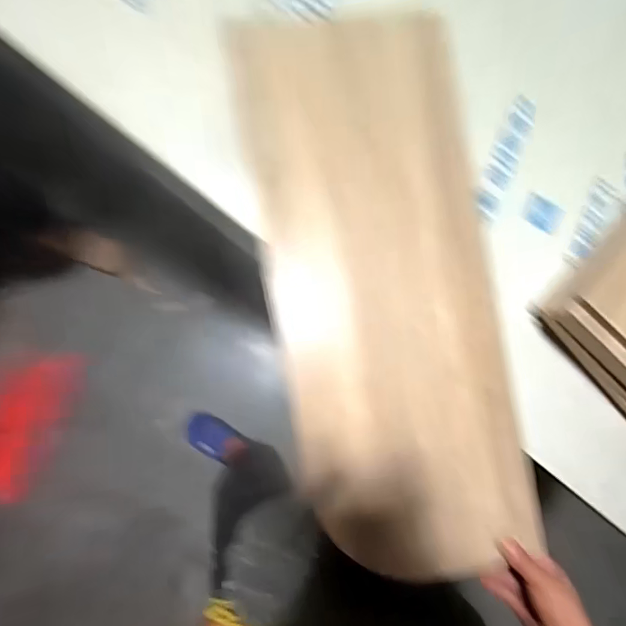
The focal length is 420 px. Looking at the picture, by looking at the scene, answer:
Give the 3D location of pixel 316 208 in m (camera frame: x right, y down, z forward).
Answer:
(0.007, -0.105, 0.455)

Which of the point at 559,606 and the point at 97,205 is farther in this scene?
the point at 97,205

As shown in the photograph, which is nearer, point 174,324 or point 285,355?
point 285,355

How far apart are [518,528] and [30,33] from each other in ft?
2.272

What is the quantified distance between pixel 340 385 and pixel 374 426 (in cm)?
5.6

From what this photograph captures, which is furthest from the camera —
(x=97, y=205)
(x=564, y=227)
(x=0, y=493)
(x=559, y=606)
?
(x=0, y=493)

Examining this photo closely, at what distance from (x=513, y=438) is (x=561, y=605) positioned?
0.548 ft

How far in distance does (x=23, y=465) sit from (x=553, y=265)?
1484 millimetres

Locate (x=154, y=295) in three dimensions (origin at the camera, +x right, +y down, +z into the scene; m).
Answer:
(-0.439, -0.039, 1.229)

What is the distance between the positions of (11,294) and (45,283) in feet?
0.288

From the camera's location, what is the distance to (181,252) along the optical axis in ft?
3.895

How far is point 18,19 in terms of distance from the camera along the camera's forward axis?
18.08 inches

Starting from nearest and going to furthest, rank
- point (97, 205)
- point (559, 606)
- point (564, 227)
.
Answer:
point (559, 606), point (564, 227), point (97, 205)

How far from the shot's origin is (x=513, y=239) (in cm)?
45.7

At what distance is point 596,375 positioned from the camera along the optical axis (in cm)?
42.9

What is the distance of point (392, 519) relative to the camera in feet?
1.309

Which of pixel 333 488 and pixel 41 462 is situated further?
pixel 41 462

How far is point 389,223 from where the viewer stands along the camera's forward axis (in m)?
0.455

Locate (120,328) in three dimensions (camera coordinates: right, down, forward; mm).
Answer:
(-557, 57, 1274)

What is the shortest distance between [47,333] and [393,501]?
1226 millimetres

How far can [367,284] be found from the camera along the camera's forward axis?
1.471 ft

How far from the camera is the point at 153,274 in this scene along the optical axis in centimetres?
120.8

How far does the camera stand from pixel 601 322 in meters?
0.371
